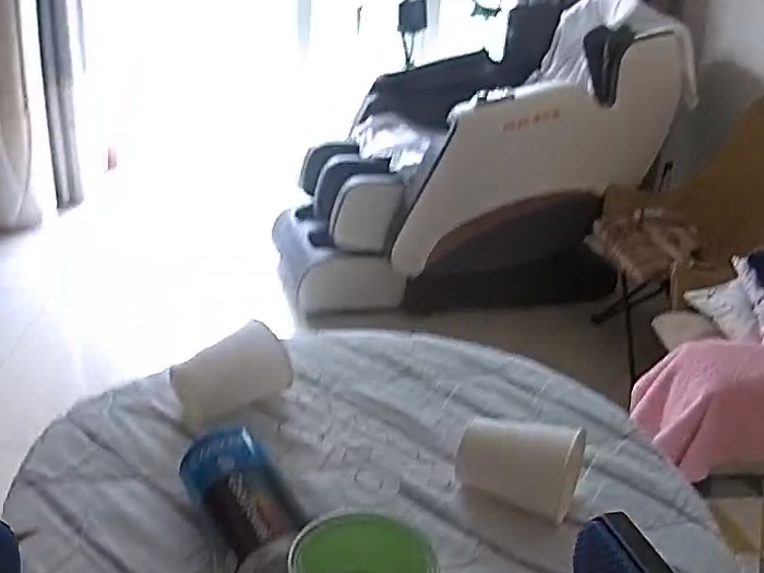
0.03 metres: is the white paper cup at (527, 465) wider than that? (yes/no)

yes

